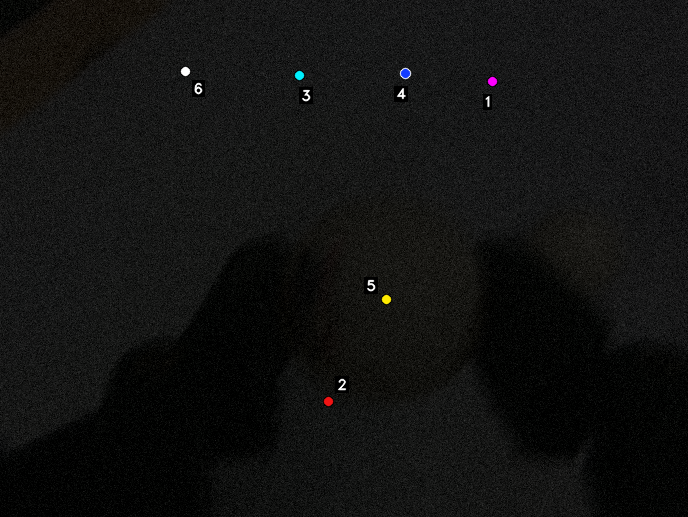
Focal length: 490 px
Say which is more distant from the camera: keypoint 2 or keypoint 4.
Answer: Farther: keypoint 4
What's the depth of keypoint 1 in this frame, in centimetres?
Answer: 30.0 cm, roughly.
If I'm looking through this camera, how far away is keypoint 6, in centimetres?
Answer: Approximately 30.2 cm.
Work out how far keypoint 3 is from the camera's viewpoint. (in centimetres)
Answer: Keypoint 3 sits about 30.0 cm away.
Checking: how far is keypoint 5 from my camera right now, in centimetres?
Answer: Around 7.1 cm.
